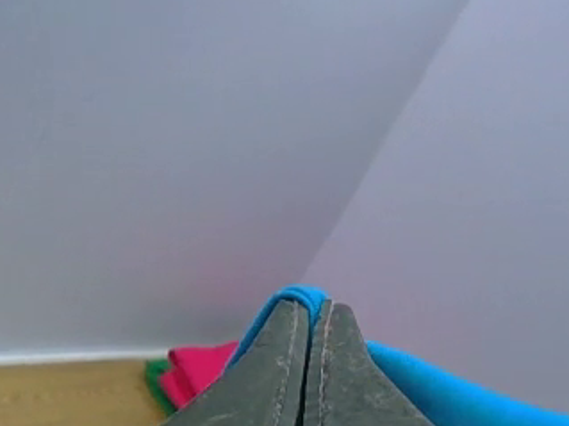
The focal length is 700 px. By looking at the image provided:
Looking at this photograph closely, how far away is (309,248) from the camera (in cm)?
119.6

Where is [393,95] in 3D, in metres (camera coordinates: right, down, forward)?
(0.168, -0.181, 1.070)

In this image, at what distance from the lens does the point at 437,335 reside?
103.8cm

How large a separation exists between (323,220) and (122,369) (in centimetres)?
39.7

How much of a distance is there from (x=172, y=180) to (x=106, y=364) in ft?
0.996

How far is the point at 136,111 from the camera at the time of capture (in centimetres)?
84.5

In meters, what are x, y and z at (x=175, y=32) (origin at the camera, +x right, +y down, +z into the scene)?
(-0.122, -0.204, 0.810)

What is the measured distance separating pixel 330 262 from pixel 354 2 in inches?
18.02

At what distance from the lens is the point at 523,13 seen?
97.1cm

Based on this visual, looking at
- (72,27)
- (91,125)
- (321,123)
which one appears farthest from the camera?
(321,123)

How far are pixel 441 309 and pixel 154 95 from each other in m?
0.521

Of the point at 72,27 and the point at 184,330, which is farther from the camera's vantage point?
the point at 184,330

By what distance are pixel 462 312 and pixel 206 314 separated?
41.6cm

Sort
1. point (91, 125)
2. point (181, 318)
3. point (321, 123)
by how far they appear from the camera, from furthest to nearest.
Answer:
point (181, 318) > point (321, 123) > point (91, 125)

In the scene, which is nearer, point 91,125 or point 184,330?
point 91,125

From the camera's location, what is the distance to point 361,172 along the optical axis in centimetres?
114.3

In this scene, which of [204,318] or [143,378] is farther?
[204,318]

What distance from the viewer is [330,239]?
1.202 m

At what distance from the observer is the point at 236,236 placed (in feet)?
3.528

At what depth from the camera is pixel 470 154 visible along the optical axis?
3.351 feet

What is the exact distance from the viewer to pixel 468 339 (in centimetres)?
100.2

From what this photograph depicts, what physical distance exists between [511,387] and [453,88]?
0.449 m

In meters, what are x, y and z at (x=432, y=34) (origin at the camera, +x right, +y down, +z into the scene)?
(0.221, -0.265, 1.031)
